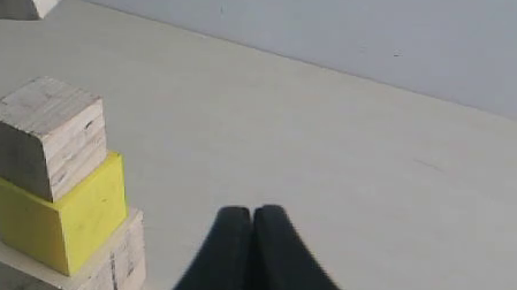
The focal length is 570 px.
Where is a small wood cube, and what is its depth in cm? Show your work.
Position in the image: (45, 130)
Edge pixels: (21, 88), (75, 183)
Apparent span = √((75 − 21)² + (183 − 88)²) = 109 px
True span ≈ 6.7 cm
Depth = focal length × true span / apparent span = 570 × 6.7 / 109 = 35.0 cm
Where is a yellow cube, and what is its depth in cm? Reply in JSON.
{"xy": [60, 233], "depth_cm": 34.9}
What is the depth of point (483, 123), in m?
0.69
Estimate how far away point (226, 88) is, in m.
0.71
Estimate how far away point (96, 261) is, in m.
0.39
